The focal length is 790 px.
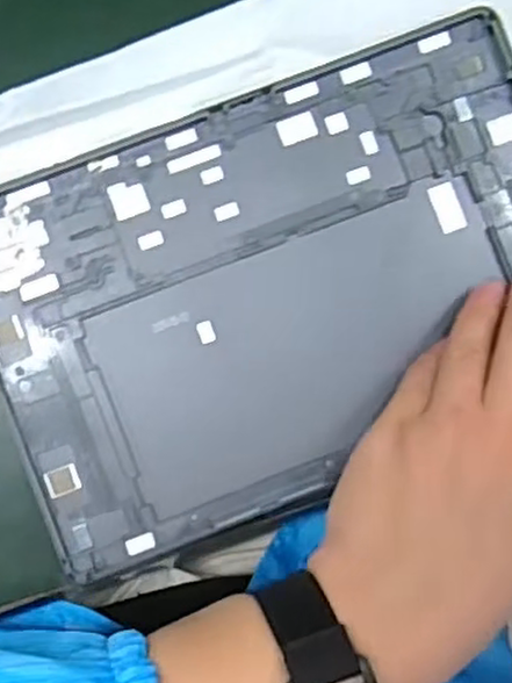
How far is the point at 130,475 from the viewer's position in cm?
33.0

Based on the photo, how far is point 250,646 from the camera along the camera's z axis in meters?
0.248

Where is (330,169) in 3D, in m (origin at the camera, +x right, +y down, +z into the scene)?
(0.032, -0.074, 0.348)

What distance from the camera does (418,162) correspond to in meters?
0.349

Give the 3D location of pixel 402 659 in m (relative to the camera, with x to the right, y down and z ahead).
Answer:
(0.046, 0.101, 0.249)

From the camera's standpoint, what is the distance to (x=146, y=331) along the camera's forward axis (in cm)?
33.5

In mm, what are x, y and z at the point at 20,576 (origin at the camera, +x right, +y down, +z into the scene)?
(-99, 99, 323)

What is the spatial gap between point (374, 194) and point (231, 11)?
0.328 feet

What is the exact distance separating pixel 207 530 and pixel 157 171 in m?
0.154

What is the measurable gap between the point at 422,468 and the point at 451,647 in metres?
0.058

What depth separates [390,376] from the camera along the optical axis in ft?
1.088

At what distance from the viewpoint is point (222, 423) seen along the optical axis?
336 mm

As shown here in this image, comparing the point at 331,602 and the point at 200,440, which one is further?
the point at 200,440

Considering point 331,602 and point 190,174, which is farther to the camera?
point 190,174

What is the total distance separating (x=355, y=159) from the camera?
0.348m

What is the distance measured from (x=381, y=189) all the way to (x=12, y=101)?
0.159 meters

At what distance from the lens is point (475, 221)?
1.151 ft

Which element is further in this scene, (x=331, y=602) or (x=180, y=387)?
(x=180, y=387)

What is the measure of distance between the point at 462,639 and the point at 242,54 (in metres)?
0.249

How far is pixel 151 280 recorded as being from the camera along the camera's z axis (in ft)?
1.103

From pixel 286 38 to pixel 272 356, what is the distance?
5.40 inches
